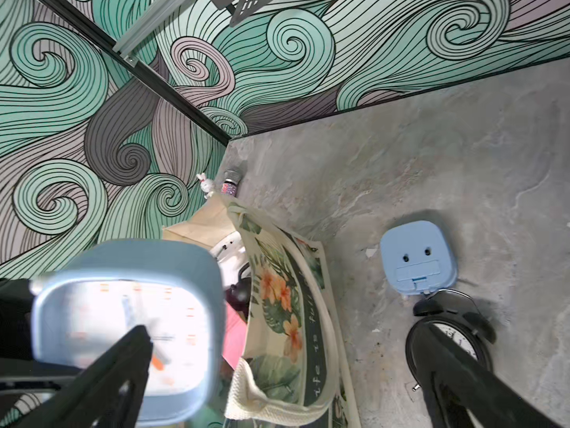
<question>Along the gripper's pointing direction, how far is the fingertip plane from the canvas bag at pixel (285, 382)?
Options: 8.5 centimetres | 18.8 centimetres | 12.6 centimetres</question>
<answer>8.5 centimetres</answer>
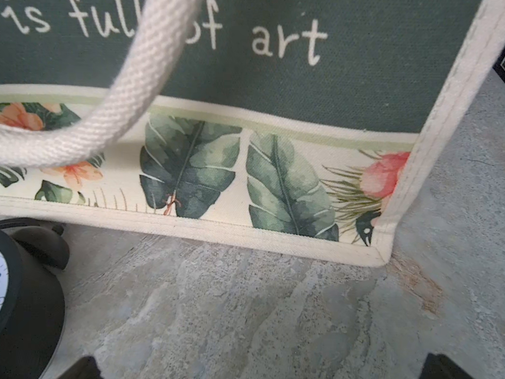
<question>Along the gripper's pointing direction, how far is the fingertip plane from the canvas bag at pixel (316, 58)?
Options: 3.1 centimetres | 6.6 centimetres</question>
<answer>6.6 centimetres</answer>
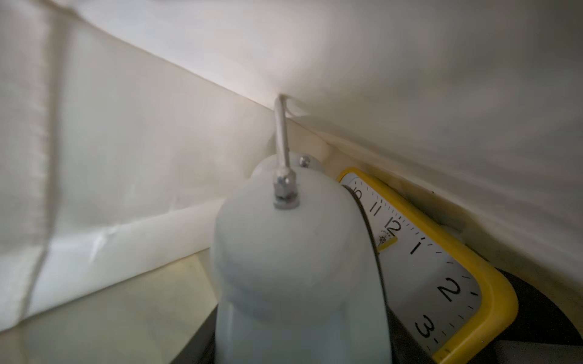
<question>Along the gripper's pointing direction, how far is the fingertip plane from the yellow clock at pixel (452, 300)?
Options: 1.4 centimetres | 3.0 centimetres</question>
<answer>1.4 centimetres</answer>
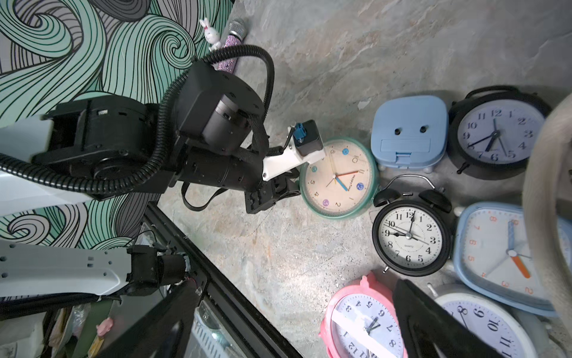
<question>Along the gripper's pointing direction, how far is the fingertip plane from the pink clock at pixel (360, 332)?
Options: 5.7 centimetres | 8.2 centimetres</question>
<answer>8.2 centimetres</answer>
